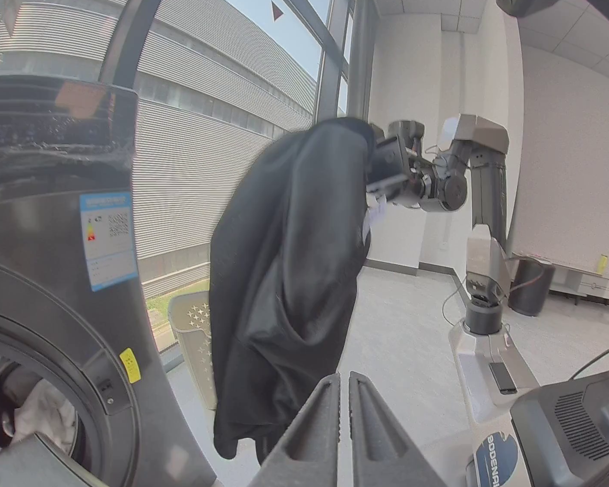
Q: Can you tell me whether the spot at pixel x=424, y=265 or the spot at pixel x=236, y=130 is closer to the camera?
A: the spot at pixel x=236, y=130
Q: distance camera the spot at pixel x=426, y=339
Report lengths in m. Round it.
A: ~1.1 metres
Q: Compute the depth of the spot at pixel x=386, y=295 in camera coordinates. Report lengths in m. Round it.
A: ~1.7 metres
